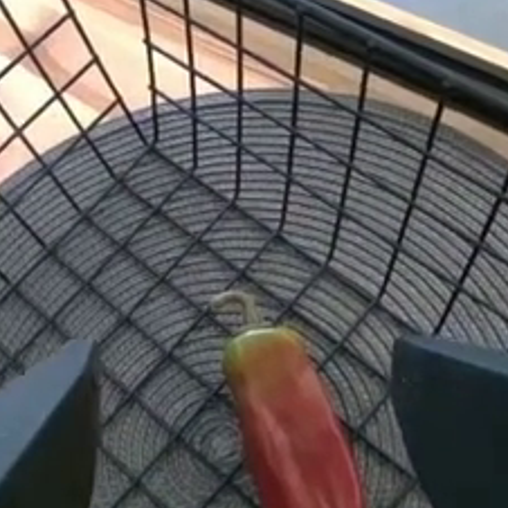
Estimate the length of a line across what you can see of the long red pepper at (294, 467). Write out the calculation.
Real span ≈ 3.8 cm
Edge pixels: (254, 482), (350, 449)
Apparent span = √((350 - 254)² + (482 - 449)²) = 102 px
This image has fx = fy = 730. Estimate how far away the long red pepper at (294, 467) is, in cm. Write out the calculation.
Distance from the camera = focal length · real span / apparent span = 730 · 3.8 / 102 = 27.2 cm
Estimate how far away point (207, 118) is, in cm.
38.7
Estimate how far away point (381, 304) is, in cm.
32.4
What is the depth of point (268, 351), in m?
0.285
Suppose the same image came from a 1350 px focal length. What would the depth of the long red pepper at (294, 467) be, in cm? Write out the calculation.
Distance from the camera = focal length · real span / apparent span = 1350 · 3.8 / 102 = 50.3 cm
